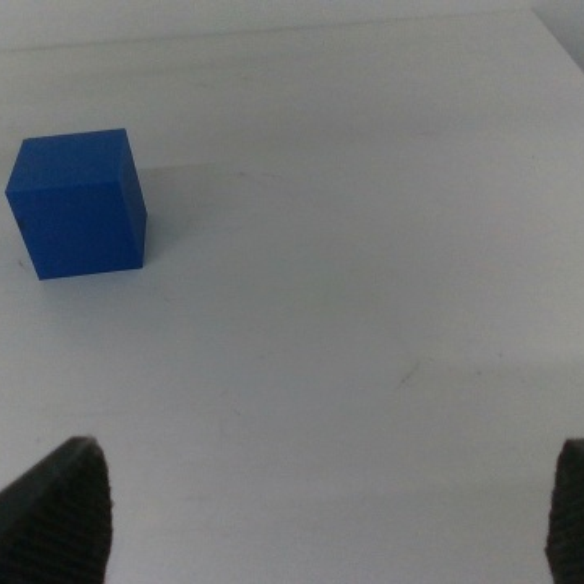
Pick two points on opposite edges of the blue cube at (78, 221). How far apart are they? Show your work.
Actual size ≈ 6.9 cm
Endpoints: (68, 135), (84, 272)
Apparent size = sqrt((84 - 68)^2 + (272 - 135)^2) = 138 px
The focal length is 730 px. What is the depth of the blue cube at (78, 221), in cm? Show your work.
Depth = focal length * actual size / apparent size = 730 * 6.9 / 138 = 36.5 cm
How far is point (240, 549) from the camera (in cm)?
25.1
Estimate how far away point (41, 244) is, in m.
0.355
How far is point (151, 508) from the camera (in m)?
0.265
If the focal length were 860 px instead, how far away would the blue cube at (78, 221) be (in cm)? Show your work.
Depth = focal length * actual size / apparent size = 860 * 6.9 / 138 = 43.0 cm
